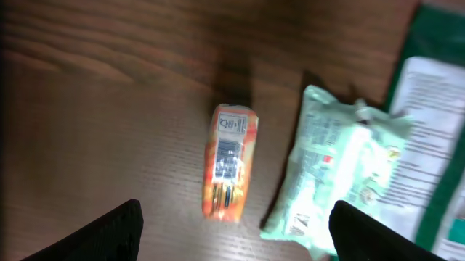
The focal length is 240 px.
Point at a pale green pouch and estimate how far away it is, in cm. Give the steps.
Pixel: (334, 174)
Opposite edges: (287, 163), (383, 193)
Apparent size = sqrt((383 - 287)^2 + (193 - 163)^2) = 101 px
True size ≈ 7.4 cm
Distance from the camera = focal length * true size / apparent size = 240 * 7.4 / 101 = 17.6 cm
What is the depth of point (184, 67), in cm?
18.9
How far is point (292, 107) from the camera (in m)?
0.193
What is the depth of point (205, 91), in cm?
19.2
